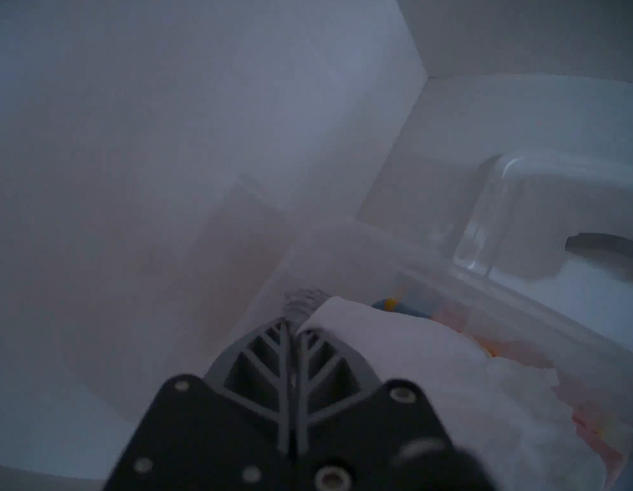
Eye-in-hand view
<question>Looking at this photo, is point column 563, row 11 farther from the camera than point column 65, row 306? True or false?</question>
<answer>true</answer>
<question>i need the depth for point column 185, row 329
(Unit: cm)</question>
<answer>41.0 centimeters</answer>
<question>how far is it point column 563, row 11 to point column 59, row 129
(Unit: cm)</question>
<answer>72.8 centimeters</answer>
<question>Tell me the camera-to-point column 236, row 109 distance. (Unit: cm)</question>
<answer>38.4 centimeters</answer>
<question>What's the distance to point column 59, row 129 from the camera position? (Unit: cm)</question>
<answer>24.9 centimeters</answer>
